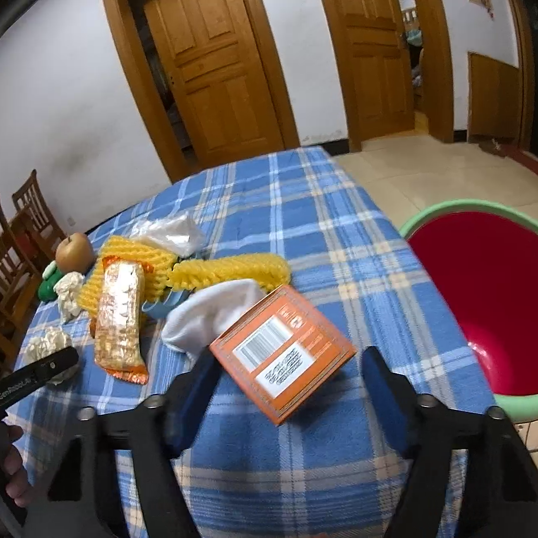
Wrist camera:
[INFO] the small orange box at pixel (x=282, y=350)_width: 4.4 cm
